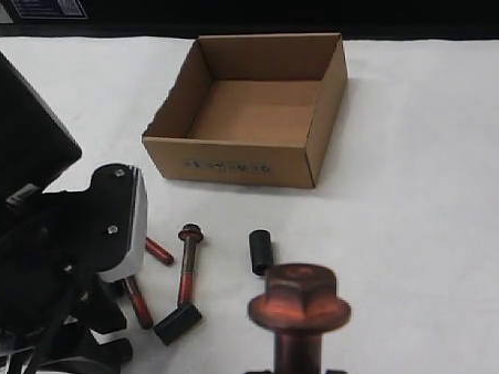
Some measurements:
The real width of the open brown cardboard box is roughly 167 mm.
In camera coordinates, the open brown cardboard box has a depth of 465 mm.
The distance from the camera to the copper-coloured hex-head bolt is 94 mm.
